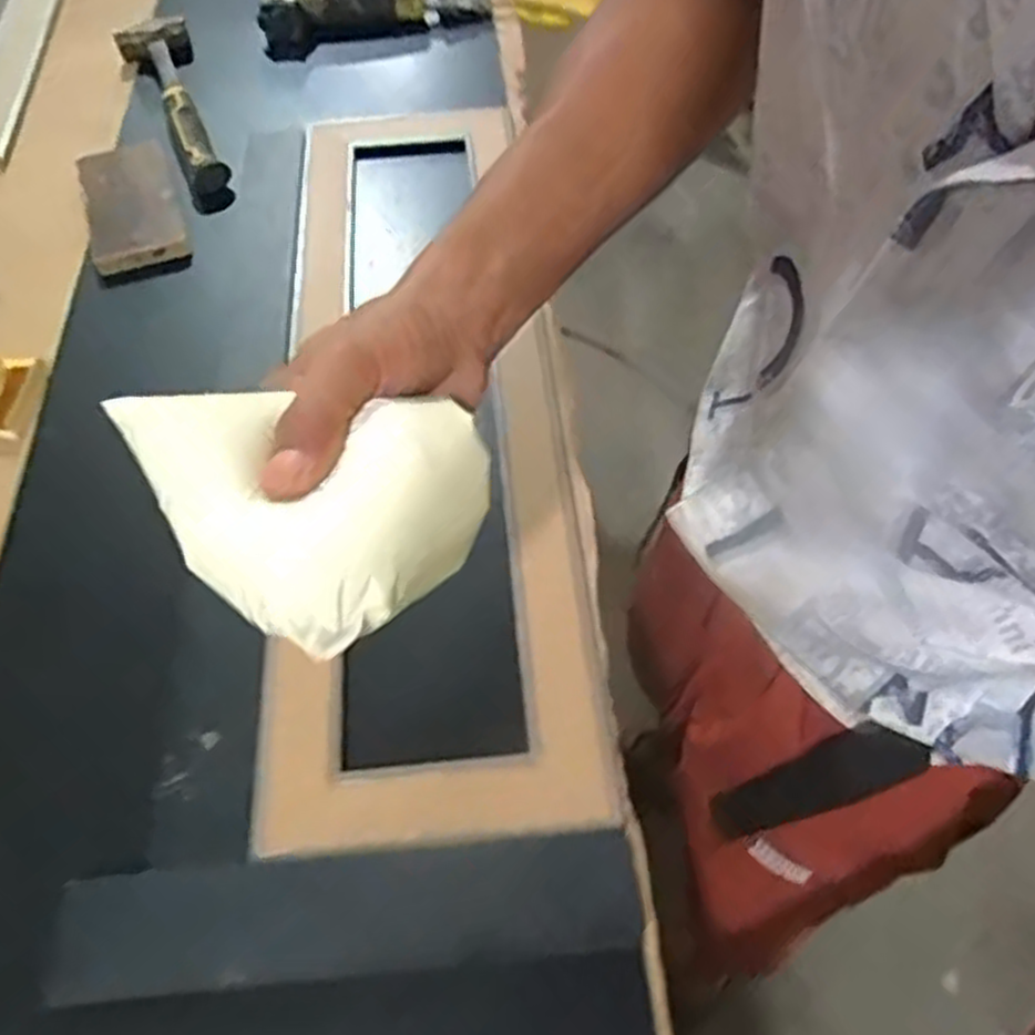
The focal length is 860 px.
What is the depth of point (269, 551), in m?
0.29
